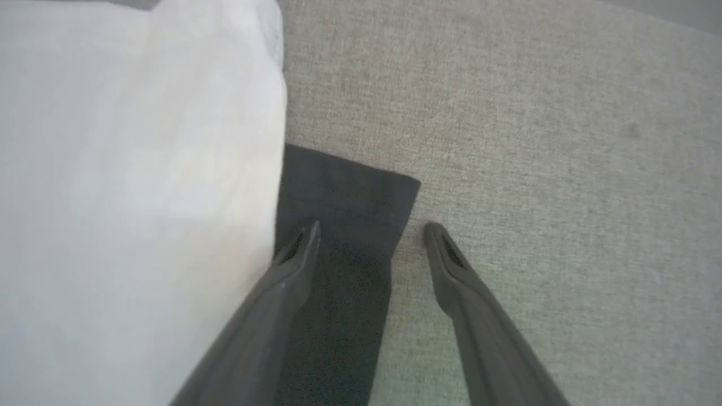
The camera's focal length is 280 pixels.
[request] Tell me the distance from the camera to the point at <456, 92>. Use centimetres. Number only.
[reply] 11.0
[request] Depth to the point at <501, 79>, please. Use centimetres. Number only.
[reply] 11.0
[request] What's the depth to the point at <574, 283>, in centimetres? Number only.
[reply] 10.7
[request] the depth at the point at <411, 15>, in centimetres? Number only.
[reply] 11.1
[request] What's the 3D distance the point at <389, 89> to the point at <542, 18>, in centimetres? Number only.
[reply] 7.1
[request] Straight-line distance, the point at <501, 79> to the point at <608, 245>, in centimetres? Number only.
[reply] 7.8
[request] How much distance separates the camera from the point at <389, 89>, in centimetres? Number only.
[reply] 11.0
